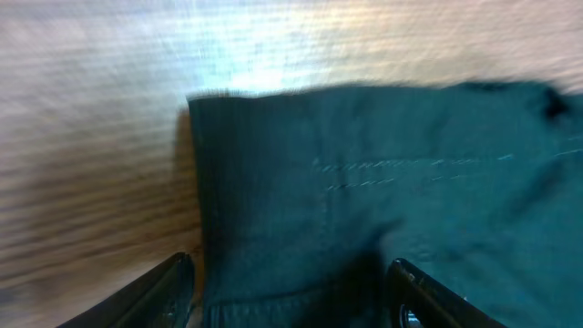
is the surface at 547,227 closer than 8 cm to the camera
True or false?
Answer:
False
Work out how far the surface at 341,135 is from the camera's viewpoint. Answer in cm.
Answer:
12.1
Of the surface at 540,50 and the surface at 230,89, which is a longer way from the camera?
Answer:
surface at 540,50
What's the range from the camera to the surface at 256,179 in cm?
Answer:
10.3
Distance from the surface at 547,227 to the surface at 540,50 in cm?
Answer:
10.7
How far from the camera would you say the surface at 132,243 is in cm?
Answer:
10.9
